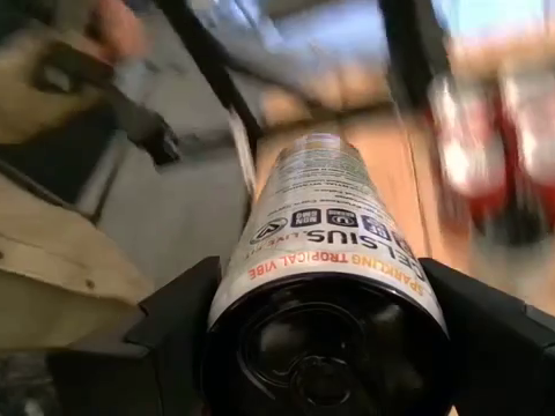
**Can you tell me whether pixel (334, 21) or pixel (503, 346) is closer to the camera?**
pixel (503, 346)

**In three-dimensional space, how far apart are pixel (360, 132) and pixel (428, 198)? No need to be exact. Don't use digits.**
twenty-two centimetres

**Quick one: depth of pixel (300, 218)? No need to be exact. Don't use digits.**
nine centimetres

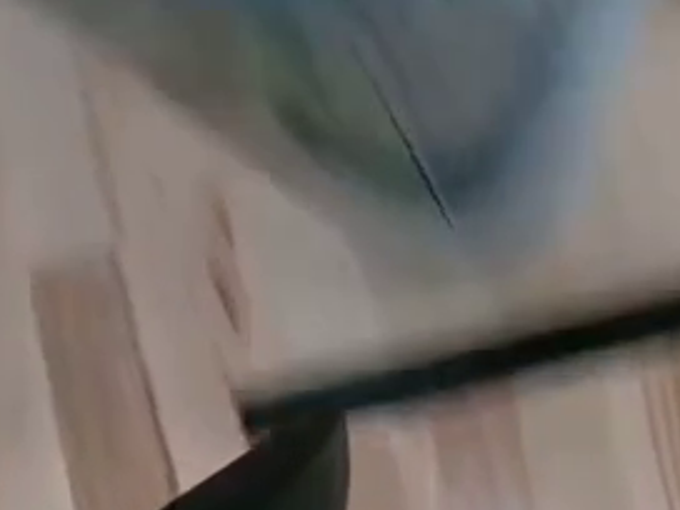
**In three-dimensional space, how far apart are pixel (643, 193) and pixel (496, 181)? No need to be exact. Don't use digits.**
six centimetres

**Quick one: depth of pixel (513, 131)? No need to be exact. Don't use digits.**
thirty-three centimetres

